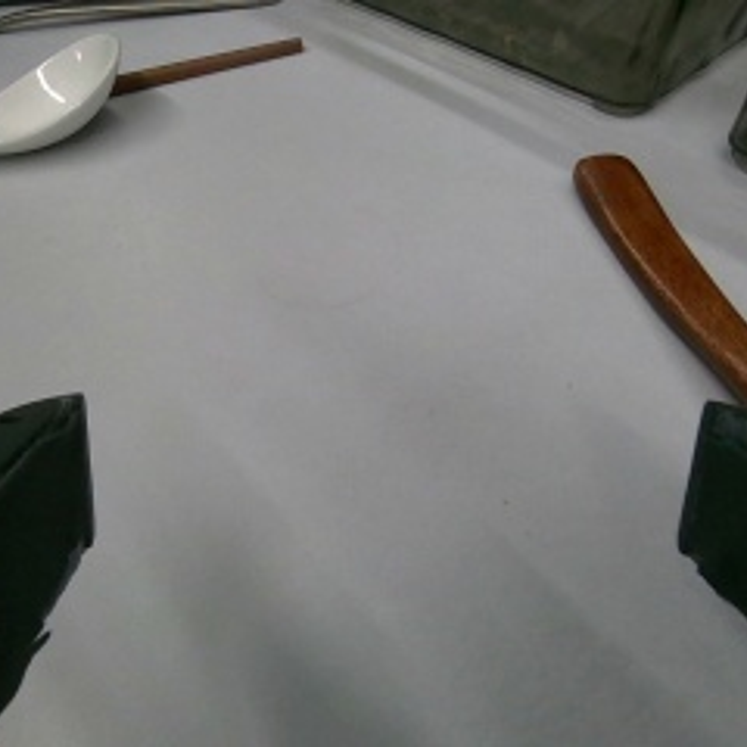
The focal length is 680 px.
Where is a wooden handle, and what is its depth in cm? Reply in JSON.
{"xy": [630, 219], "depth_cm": 16.7}
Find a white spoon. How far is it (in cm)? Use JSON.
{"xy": [48, 101], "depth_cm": 21.9}
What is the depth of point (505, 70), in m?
0.22
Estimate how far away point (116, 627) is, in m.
0.12
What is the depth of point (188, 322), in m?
0.17
